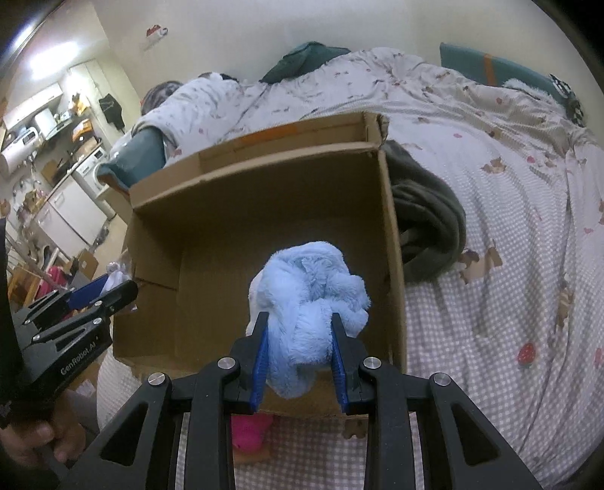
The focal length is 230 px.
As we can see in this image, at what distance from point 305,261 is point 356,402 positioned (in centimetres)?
8.5

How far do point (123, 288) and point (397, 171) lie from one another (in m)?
0.304

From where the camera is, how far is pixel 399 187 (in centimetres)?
22.6

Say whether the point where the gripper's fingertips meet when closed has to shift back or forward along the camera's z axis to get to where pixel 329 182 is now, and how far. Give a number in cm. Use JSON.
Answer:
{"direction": "forward", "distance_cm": 6.6}

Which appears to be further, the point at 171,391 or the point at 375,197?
the point at 375,197

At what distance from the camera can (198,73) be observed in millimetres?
1101

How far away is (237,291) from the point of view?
10.59 inches

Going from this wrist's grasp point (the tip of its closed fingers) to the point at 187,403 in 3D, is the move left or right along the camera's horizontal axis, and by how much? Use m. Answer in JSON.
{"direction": "left", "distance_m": 0.040}

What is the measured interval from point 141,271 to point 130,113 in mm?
3649

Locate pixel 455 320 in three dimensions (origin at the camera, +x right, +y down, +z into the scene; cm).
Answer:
(16.3, 6.2, 19.9)

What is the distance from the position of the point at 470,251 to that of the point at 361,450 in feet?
0.801

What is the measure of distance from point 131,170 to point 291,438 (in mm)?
669

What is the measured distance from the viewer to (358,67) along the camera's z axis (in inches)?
33.07

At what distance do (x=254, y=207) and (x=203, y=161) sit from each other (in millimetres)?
211

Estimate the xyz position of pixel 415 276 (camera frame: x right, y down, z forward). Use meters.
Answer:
(0.125, 0.017, 0.229)

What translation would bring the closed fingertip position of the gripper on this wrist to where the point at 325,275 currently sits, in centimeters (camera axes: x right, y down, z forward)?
(1.3, -2.8, 0.4)

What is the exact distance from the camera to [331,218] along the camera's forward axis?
0.848 feet

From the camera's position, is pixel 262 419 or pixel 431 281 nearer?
pixel 262 419

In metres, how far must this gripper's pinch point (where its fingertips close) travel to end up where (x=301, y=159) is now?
0.123

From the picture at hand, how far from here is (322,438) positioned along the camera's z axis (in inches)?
6.43

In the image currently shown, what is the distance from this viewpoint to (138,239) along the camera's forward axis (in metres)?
0.237

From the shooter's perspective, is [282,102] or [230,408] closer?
[230,408]

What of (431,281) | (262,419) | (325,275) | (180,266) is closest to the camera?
(325,275)

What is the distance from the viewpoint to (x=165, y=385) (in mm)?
61

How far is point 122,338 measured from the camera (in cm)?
19.8

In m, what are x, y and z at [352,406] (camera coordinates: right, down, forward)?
(0.017, 0.048, 0.064)

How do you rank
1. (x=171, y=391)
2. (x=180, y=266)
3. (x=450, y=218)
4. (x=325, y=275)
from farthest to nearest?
(x=180, y=266)
(x=450, y=218)
(x=325, y=275)
(x=171, y=391)
